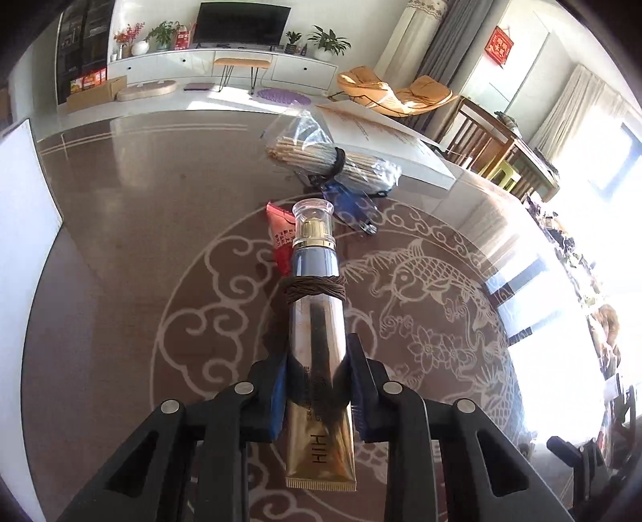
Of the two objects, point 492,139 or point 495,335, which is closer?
point 495,335

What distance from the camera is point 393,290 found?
0.610 feet

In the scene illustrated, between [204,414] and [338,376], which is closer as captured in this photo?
[204,414]

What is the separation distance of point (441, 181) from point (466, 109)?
2256mm

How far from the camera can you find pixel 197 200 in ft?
0.59

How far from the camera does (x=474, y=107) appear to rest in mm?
1471

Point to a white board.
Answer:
(24,225)

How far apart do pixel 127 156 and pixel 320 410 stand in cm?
29.5

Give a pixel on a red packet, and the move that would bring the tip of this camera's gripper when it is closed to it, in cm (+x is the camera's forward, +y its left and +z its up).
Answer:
(281,237), offset (2.5, 2.1, 6.1)

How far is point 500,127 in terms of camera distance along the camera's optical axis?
131.8cm

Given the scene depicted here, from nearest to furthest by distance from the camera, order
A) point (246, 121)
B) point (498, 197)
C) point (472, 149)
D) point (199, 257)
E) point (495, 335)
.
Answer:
point (199, 257)
point (495, 335)
point (246, 121)
point (498, 197)
point (472, 149)

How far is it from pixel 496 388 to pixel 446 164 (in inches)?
17.62

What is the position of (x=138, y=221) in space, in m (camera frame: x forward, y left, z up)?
(0.151, 0.136, 0.043)

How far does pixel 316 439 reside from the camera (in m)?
0.08

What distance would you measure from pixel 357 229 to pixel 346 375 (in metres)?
0.14

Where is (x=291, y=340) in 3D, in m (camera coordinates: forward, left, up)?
(0.107, 0.010, -0.027)

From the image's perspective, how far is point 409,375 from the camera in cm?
14.9

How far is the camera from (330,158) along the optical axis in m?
0.20

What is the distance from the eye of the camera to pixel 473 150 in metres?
1.67
